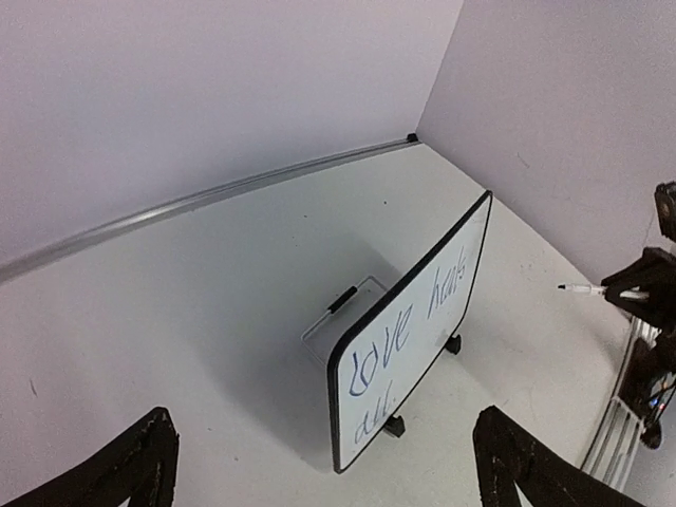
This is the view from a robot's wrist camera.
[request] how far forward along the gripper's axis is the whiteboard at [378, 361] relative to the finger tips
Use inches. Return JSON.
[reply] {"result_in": 5.4}
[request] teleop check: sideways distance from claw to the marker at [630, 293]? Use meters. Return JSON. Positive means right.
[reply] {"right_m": 0.295}
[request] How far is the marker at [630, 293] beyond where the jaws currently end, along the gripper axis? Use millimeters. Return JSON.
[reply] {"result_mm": 160}
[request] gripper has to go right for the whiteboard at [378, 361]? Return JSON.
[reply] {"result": true}
